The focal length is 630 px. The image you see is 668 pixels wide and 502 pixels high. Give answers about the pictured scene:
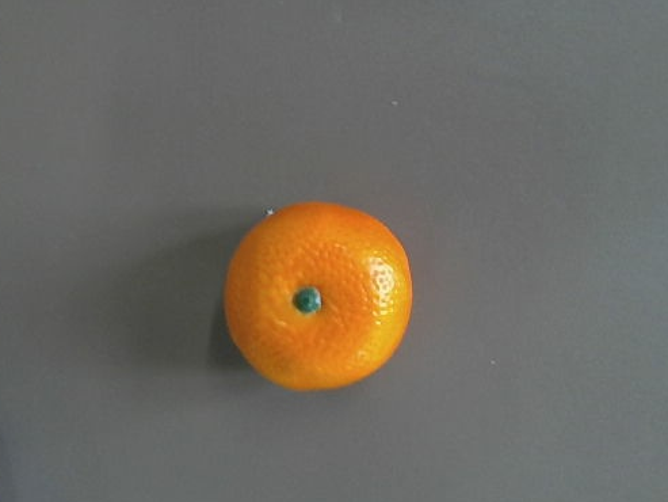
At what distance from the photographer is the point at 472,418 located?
27.2 cm

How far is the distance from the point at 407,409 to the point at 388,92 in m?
0.14

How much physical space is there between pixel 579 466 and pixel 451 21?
0.20 m

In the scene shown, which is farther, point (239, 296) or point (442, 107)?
point (442, 107)

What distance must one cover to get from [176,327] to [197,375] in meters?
0.02

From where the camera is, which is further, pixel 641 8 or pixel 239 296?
pixel 641 8

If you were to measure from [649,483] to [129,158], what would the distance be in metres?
0.26

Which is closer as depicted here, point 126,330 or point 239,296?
point 239,296

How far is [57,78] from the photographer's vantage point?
278mm

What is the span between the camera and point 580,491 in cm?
27.1

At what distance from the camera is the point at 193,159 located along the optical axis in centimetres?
27.5

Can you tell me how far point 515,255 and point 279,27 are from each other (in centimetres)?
14.1

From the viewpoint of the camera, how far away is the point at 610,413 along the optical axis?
0.882ft

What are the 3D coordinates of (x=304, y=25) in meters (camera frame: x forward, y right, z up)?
(0.270, -0.013, 0.098)

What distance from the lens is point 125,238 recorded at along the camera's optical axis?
0.28 metres

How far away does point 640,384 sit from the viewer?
26.8 cm

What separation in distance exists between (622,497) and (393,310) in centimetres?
13.6

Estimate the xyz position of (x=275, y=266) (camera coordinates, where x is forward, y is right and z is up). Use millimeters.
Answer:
(221, -21, -5)

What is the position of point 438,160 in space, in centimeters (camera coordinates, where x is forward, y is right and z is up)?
(26.9, 4.5, 3.9)

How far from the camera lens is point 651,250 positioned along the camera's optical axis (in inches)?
10.46

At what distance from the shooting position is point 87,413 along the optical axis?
11.09 inches
